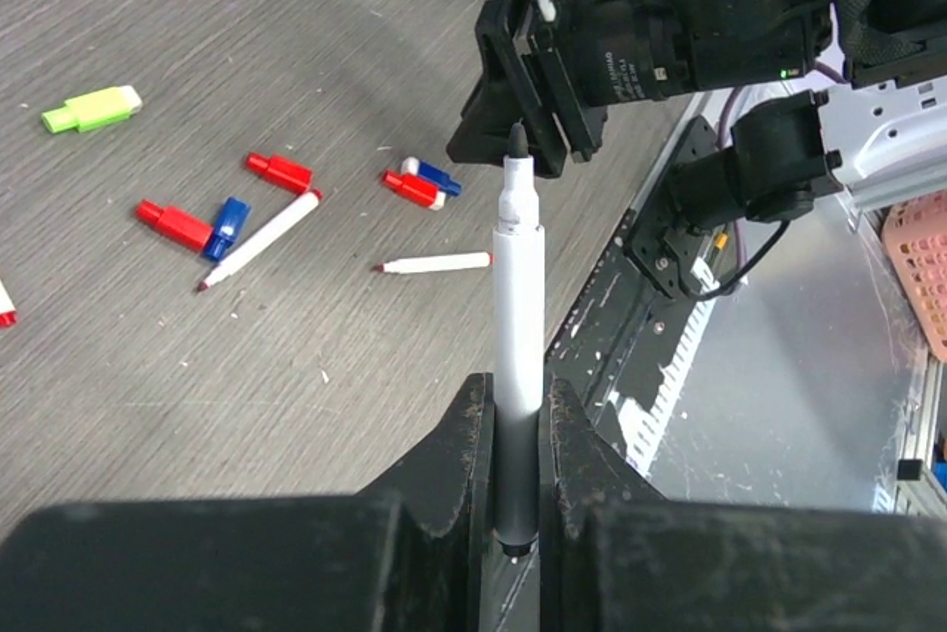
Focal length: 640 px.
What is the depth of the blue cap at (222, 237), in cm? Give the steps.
Real size ≈ 3.4 cm
Edge pixels: (212, 261), (239, 200)
Size in the image = √((239 − 212)² + (261 − 200)²) = 67 px
Distance = focal length × real size ÷ size in the image = 640 × 3.4 ÷ 67 = 32.5 cm
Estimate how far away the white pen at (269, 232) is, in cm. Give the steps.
Real size ≈ 8.4 cm
Edge pixels: (197, 291), (318, 193)
Size in the image = √((318 − 197)² + (291 − 193)²) = 156 px
Distance = focal length × real size ÷ size in the image = 640 × 8.4 ÷ 156 = 34.5 cm
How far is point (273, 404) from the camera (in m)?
0.34
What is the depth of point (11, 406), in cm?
26.7
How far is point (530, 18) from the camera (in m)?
0.29
